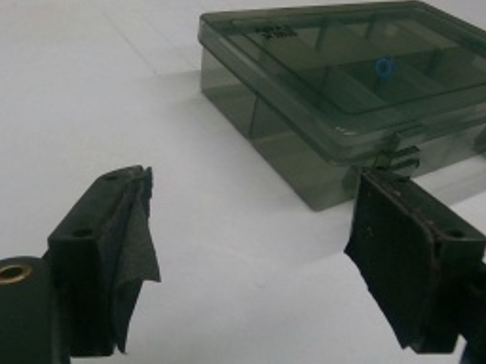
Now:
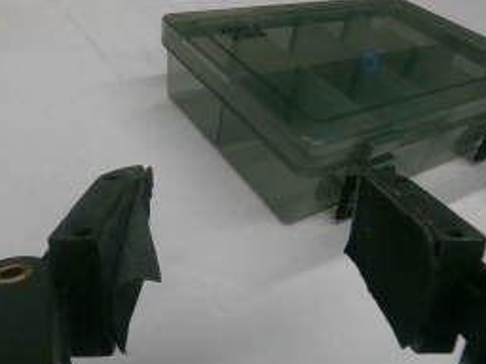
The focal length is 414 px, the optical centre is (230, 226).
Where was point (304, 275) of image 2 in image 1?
[332, 258]
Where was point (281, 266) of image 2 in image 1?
[311, 249]
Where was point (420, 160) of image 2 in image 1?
[441, 155]
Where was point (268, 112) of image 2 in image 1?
[302, 105]
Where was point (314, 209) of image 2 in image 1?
[341, 198]
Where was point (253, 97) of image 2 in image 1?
[288, 91]
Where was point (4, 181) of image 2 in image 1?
[54, 165]
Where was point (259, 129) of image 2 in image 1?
[292, 121]
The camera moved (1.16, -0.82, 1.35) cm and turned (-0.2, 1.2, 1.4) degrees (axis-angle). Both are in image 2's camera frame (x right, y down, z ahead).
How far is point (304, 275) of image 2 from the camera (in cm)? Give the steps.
In image 1: (332, 258)
Lens distortion: small
With the camera's turn undone = (332, 258) rotated by (0.2, -1.2, -1.4) degrees = (324, 254)
Parallax in y = 254 − 275 = -21 px
Pixels from centre = 254 − 226 = 28 px
Depth = (focal length × move down − pixels from centre × move ahead) ÷ parallax = (414 × (-0.82) − 28 × 1.35) ÷ (-21) = (-339.48 − 37.8) ÷ (-21) = -377.28 ÷ (-21) = 18.0 cm
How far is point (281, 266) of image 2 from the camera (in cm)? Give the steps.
In image 1: (311, 249)
Lens distortion: small
With the camera's turn undone = (311, 249) rotated by (0.2, -1.2, -1.4) degrees = (303, 246)
Parallax in x = 303 − 281 = 22 px
Pixels from centre = 303 − 230 = 73 px
Depth = (focal length × move right − pixels from centre × move ahead) ÷ parallax = (414 × 1.16 − 73 × 1.35) ÷ 22 = (480.24 − 98.55) ÷ 22 = 381.69 ÷ 22 = 17.3 cm
